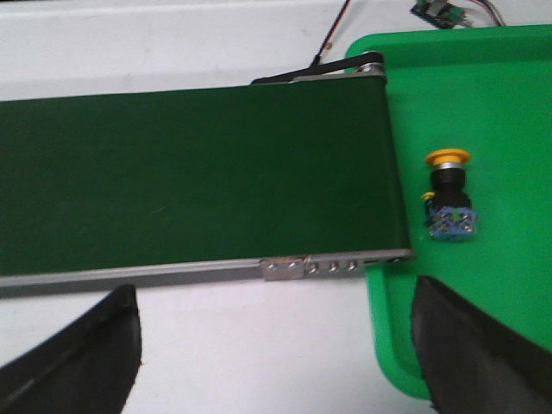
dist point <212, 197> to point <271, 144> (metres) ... 0.06
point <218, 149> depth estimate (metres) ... 0.34
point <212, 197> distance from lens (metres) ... 0.32
